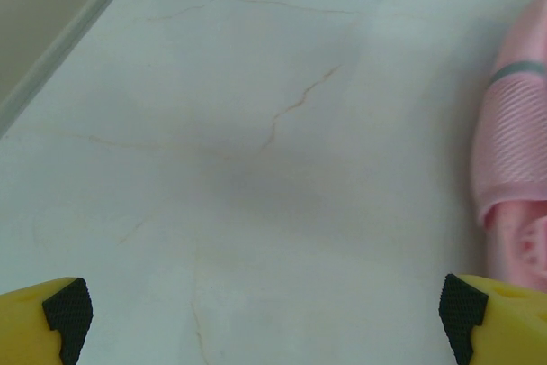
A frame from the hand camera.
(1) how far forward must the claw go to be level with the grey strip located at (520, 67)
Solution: 5.7 inches
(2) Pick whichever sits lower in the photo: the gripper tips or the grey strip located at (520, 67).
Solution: the gripper tips
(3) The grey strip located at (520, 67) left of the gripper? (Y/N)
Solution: N
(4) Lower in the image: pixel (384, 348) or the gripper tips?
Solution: pixel (384, 348)
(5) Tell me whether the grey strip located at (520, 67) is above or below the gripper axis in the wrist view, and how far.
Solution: 1.3 inches up
